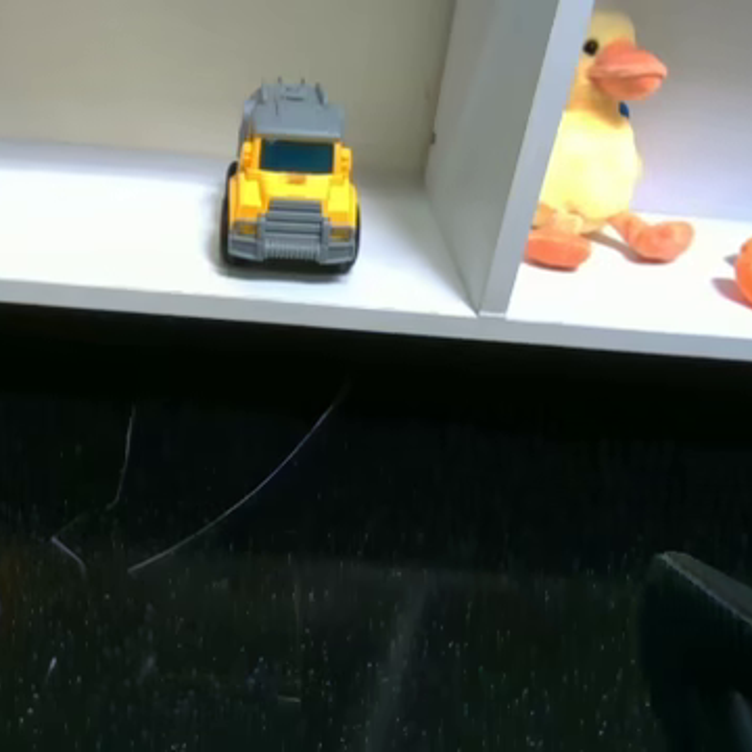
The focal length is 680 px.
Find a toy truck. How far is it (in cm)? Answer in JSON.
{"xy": [291, 197], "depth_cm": 28.1}
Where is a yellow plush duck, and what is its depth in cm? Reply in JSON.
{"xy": [594, 174], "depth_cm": 34.2}
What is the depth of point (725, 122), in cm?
39.0
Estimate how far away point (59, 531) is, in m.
0.297
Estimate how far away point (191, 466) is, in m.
0.337
